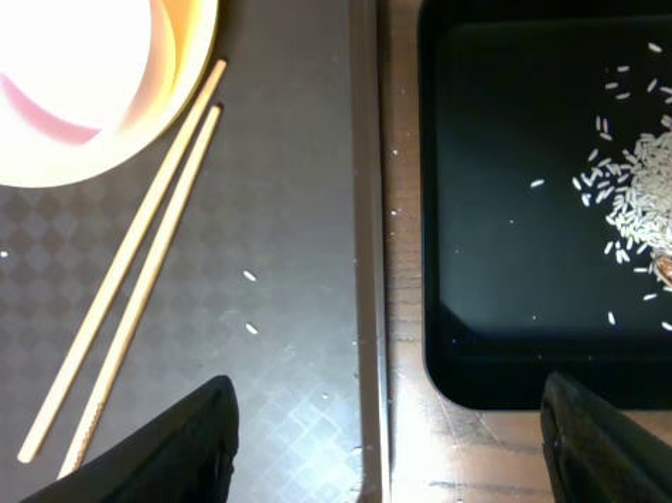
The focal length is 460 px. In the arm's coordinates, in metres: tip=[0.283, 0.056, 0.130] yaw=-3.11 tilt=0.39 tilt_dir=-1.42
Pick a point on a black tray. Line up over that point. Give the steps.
Black tray: pixel (521, 52)
Going straight down, the gripper lands at: (394, 302)
Offset right in the image ≈ 0.061 m
Offset up in the image ≈ 0.123 m
Image right, in the arm's axes = (cos(yaw), sin(yaw)) = (cos(-3.11), sin(-3.11)) = (-1.000, -0.032)
Image up, in the arm's axes = (-sin(yaw), cos(yaw)) = (0.032, -1.000)
Move = offset right · image right + offset up · image up = 0.061 · (-1.000, -0.032) + 0.123 · (0.032, -1.000) = (-0.057, -0.125) m
New position = tip + move = (0.283, 0.056) + (-0.057, -0.125) = (0.226, -0.069) m
Length of the move = √((-0.057)² + (-0.125)²) = 0.137 m
Already lined up (within 0.02 m)? 0.137 ≥ 0.02, so no
